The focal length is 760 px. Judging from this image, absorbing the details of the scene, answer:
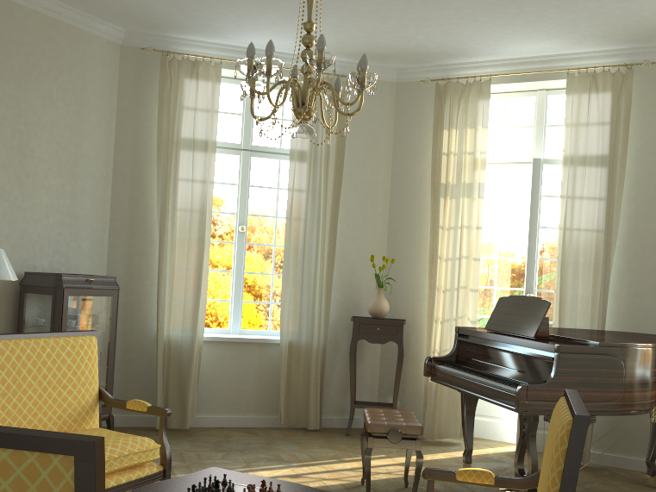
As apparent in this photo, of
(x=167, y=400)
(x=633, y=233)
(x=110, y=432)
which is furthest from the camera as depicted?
(x=167, y=400)

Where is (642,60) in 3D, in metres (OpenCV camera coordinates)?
(2.71, -1.59, 6.60)

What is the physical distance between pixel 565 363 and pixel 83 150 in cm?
444

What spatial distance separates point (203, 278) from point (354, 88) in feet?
13.0

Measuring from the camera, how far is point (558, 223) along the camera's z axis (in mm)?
6994

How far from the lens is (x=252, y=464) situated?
231 inches

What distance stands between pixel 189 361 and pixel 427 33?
3559 mm

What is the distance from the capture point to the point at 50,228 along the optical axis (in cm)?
646

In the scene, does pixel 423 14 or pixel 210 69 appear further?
pixel 210 69

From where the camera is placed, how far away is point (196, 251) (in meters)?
7.00

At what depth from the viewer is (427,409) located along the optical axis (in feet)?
23.4

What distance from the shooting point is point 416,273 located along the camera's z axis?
7.53 metres

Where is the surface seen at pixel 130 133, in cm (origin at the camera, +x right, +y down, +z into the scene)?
(-181, -103, 709)

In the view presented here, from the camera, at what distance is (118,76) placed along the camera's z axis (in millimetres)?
7081

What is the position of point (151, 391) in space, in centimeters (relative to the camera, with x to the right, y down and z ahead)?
(-164, 135, 708)

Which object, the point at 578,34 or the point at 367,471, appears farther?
the point at 578,34

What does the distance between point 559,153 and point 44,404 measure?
5.16 metres

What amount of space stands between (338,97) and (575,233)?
363 cm

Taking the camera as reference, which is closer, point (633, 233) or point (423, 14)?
point (423, 14)

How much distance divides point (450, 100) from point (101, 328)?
148 inches

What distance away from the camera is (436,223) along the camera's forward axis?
7.32 metres

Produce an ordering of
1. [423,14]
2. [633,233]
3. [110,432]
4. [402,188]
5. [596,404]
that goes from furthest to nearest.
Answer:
[402,188] > [633,233] > [423,14] > [596,404] > [110,432]

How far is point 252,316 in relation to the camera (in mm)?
7660
